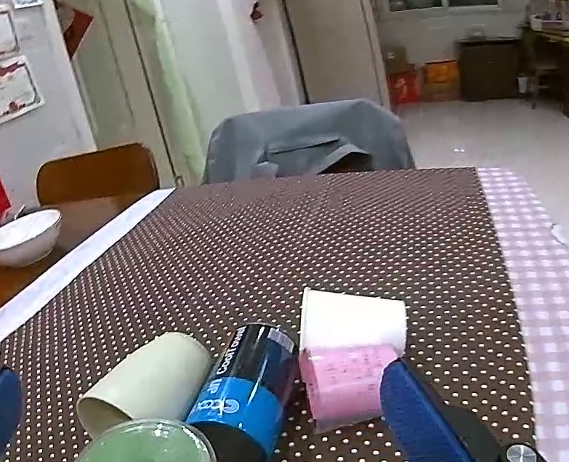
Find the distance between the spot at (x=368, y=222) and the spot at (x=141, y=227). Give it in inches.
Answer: 15.6 in
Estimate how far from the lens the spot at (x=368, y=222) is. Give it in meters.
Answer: 0.624 m
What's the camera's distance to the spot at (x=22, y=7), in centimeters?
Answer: 129.9 cm
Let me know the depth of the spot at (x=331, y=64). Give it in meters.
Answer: 3.665 m
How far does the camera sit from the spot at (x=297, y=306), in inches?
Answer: 18.8 in
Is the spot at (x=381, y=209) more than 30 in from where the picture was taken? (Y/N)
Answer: N
